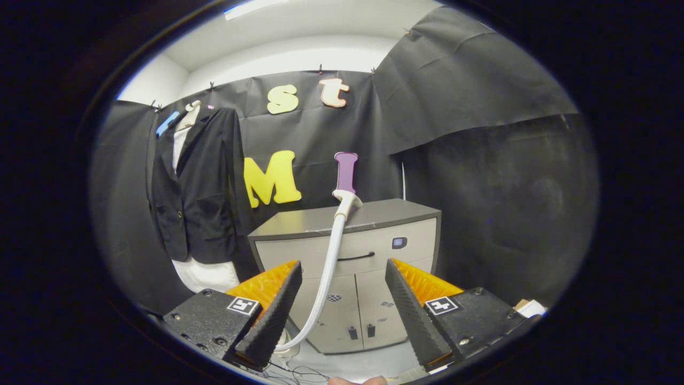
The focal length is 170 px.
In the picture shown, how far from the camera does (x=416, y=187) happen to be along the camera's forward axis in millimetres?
869

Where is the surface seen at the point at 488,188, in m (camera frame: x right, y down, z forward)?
(0.462, -0.025, 0.417)

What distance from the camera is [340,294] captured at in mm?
425

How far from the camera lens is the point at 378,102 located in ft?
3.099

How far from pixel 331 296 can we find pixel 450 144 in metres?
0.735

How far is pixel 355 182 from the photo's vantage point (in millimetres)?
1045

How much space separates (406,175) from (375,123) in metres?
0.412

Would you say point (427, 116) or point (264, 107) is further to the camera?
point (264, 107)

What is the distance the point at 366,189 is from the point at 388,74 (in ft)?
2.746

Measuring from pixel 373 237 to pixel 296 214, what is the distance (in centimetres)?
32.4

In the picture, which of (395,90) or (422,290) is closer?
(422,290)

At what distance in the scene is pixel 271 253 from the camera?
0.385 meters

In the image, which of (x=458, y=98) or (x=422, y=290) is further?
(x=458, y=98)

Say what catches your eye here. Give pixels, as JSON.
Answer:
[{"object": "white shirt", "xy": [206, 274]}]

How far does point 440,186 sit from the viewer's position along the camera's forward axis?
2.179ft

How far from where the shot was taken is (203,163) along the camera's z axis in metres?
0.393

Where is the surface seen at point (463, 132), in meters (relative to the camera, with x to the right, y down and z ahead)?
(0.412, -0.256, 0.467)

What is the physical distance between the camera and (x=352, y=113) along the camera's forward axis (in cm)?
94.1
